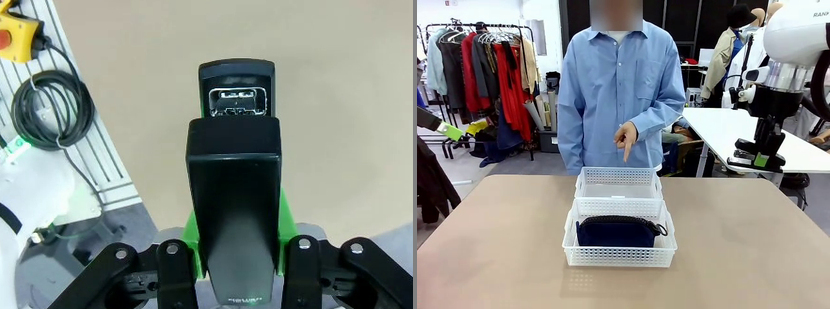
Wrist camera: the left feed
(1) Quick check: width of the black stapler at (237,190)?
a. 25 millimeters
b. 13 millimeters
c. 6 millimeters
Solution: a
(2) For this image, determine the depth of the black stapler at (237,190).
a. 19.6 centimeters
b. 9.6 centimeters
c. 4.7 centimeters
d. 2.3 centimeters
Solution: b
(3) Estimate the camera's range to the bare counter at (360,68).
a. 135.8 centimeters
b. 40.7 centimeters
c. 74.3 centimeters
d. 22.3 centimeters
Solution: b
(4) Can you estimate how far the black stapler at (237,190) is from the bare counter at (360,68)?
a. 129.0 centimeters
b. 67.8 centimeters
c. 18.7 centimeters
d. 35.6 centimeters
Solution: d
